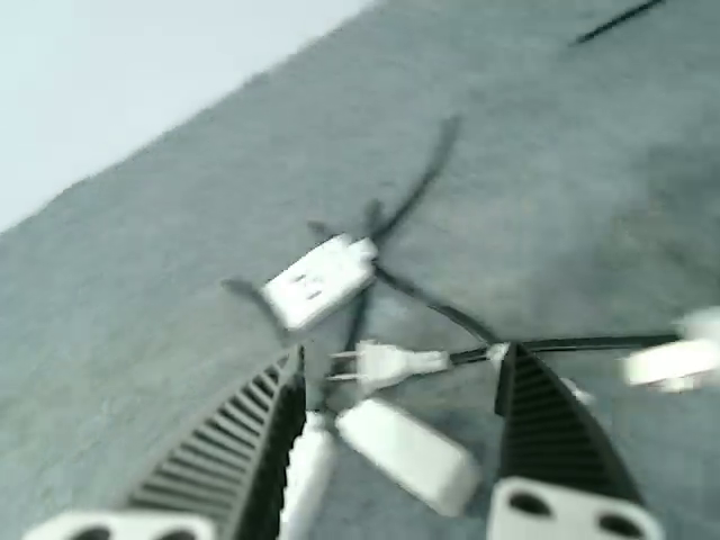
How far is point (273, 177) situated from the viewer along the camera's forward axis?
361mm

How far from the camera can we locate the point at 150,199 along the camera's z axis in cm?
39.7

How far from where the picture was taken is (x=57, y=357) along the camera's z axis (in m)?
0.328

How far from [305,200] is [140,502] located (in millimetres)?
272

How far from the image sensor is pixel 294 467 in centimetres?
21.3

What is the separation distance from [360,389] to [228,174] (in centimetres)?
21.2

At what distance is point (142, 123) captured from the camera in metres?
0.437

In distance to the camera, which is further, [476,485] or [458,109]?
[458,109]

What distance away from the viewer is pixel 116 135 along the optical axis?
0.434m

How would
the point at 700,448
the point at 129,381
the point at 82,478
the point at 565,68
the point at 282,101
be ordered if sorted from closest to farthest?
the point at 700,448 → the point at 82,478 → the point at 129,381 → the point at 565,68 → the point at 282,101

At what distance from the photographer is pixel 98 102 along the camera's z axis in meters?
0.413

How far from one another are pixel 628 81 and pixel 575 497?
0.297m

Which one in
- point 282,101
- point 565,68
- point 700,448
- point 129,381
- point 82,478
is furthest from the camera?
point 282,101

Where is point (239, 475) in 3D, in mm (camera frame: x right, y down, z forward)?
(-19, 33, 83)

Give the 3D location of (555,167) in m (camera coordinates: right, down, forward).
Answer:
(0.110, -0.057, 0.282)

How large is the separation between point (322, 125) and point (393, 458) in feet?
0.853

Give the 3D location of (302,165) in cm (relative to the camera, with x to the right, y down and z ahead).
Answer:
(-3.9, -7.4, 35.8)

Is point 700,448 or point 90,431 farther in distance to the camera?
point 90,431

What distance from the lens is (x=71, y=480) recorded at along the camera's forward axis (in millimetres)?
270

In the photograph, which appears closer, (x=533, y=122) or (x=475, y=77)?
(x=533, y=122)

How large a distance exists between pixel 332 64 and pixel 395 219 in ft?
0.624

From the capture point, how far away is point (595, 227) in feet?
0.827

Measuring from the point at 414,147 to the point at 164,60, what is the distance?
232 millimetres
